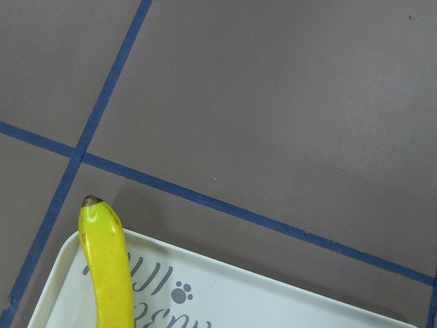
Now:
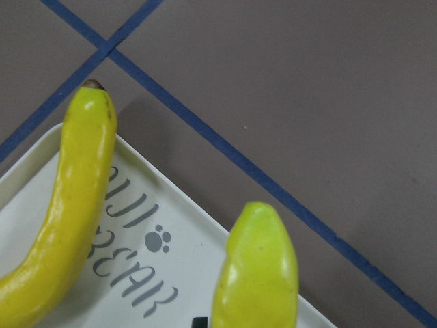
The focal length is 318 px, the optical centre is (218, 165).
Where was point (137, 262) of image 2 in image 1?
[172, 316]
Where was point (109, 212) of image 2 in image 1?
[135, 288]
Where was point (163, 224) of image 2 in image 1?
[181, 279]
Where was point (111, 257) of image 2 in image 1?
[151, 321]
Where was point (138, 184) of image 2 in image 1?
[150, 257]
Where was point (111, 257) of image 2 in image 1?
[151, 322]
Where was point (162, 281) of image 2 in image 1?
[196, 321]
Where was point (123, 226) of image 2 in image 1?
[151, 294]
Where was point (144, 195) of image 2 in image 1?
[158, 263]
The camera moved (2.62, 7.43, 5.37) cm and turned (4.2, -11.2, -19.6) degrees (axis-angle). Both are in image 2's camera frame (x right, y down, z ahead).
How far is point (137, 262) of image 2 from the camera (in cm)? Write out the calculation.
Same point in image 1: (172, 316)
Lens distortion: small
Corrected for the turn = (172, 316) rotated by (-4.2, 11.2, 19.6) degrees = (180, 327)
Shift in y = 327 - 262 = 65 px
Pixels from centre = 327 - 165 = 162 px
Depth = (focal length * move down - pixels from centre * move ahead) / shift = (318 * 7.43 - 162 * 5.37) / 65 = (2362.74 - 869.94) / 65 = 1492.8 / 65 = 23.0 cm
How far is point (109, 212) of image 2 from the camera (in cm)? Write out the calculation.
Same point in image 1: (135, 288)
Lens distortion: small
Corrected for the turn = (135, 288) rotated by (-4.2, 11.2, 19.6) degrees = (157, 285)
Shift in y = 285 - 212 = 73 px
Pixels from centre = 285 - 165 = 120 px
Depth = (focal length * move down - pixels from centre * move ahead) / shift = (318 * 7.43 - 120 * 5.37) / 73 = (2362.74 - 644.4) / 73 = 1718.34 / 73 = 23.5 cm
